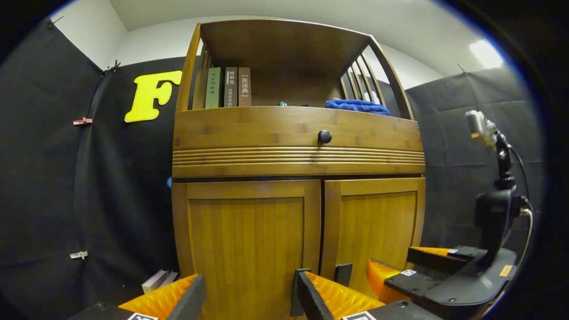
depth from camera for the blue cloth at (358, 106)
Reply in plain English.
The blue cloth at (358, 106) appears at a camera distance of 48.3 cm.
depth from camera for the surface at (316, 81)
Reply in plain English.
The surface at (316, 81) appears at a camera distance of 85.3 cm.
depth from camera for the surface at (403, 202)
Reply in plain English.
The surface at (403, 202) appears at a camera distance of 38.2 cm.
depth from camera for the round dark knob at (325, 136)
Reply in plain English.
The round dark knob at (325, 136) appears at a camera distance of 34.6 cm.
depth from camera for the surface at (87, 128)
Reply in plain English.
The surface at (87, 128) appears at a camera distance of 57.6 cm.
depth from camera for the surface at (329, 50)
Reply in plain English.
The surface at (329, 50) appears at a camera distance of 65.0 cm.
